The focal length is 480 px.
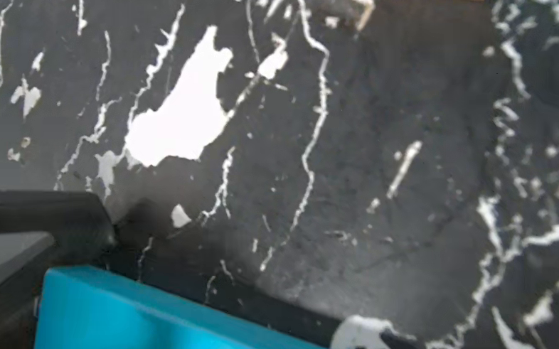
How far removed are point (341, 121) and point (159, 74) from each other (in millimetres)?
57

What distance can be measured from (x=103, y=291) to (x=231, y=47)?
0.064m

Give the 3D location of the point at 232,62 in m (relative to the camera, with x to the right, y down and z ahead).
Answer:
(-0.012, -0.026, 0.123)

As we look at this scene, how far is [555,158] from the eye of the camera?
3.35 inches

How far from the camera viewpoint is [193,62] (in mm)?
130

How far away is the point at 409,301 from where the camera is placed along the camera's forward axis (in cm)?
9.6

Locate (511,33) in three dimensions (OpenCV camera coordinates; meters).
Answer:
(0.045, -0.025, 0.091)

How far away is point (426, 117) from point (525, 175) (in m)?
0.022

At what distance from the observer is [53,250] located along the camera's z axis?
0.126 m

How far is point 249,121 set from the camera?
0.119 metres

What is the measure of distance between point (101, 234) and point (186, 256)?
23 millimetres

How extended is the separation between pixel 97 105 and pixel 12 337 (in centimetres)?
7.6

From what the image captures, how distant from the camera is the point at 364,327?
0.100 m

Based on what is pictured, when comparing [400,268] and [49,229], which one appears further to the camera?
[49,229]

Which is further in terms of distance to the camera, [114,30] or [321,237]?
[114,30]

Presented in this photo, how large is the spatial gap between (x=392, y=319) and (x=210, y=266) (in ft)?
0.157

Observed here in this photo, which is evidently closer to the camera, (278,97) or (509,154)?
(509,154)

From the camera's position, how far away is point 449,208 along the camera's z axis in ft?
0.307

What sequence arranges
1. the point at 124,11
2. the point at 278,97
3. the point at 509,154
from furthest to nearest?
the point at 124,11 > the point at 278,97 > the point at 509,154

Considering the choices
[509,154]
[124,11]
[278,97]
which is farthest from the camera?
[124,11]

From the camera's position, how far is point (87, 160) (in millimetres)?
147

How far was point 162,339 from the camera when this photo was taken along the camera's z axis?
10.3 cm

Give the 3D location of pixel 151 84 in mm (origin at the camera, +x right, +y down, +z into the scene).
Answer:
(-36, -23, 136)
